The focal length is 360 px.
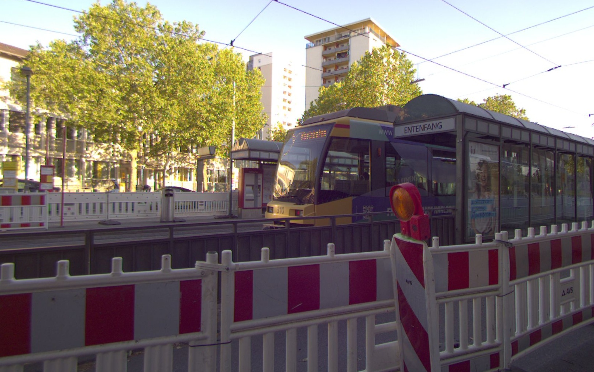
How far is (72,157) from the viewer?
3754 centimetres

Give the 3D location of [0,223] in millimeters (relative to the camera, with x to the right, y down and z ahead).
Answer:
(-7626, 910, 9641)

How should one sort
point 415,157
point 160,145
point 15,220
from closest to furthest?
point 415,157, point 15,220, point 160,145

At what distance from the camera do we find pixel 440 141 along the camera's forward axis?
8.81 meters

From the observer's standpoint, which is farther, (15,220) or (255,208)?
(15,220)

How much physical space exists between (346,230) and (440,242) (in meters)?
2.26

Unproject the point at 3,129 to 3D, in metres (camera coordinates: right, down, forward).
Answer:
(-25.41, -4.74, 32.37)

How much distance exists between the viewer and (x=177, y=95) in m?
36.5

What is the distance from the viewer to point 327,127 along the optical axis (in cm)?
784

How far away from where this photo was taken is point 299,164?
33.1 feet

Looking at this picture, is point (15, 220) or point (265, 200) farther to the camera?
point (15, 220)

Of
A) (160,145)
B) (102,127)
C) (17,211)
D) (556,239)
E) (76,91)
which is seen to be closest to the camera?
(556,239)

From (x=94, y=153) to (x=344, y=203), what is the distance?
38.6 meters

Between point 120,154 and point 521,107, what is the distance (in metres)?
67.0

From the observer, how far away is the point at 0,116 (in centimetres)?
3210

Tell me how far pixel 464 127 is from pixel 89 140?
134ft

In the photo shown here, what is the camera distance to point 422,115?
284 inches

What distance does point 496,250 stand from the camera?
7.29m

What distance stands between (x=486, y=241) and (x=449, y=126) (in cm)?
232

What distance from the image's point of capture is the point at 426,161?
31.0 ft

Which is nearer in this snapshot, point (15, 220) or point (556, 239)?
point (556, 239)

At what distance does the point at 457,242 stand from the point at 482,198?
115 centimetres

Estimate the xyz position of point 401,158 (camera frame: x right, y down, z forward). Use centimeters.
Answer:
(257, -64, 887)
